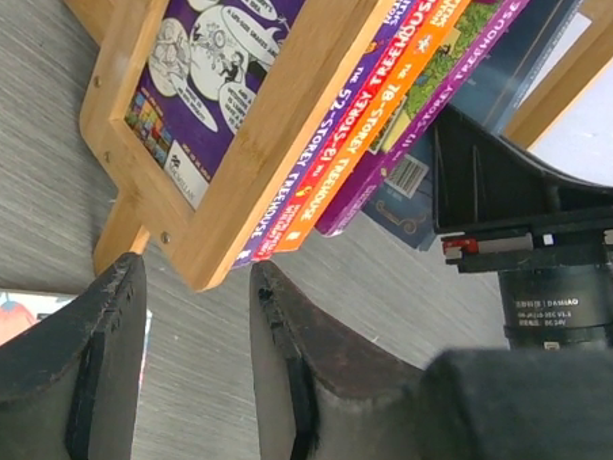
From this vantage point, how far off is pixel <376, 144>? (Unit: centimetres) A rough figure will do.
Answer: 35 cm, roughly.
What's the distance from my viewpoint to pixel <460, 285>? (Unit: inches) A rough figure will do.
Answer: That's 31 in.
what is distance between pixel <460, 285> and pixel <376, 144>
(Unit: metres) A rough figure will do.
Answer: Looks like 0.48 m.
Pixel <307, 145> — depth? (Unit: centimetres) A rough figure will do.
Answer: Maybe 27 cm.
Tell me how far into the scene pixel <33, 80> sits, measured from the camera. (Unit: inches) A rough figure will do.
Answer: The depth is 13 in.
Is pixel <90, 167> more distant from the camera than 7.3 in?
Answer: Yes
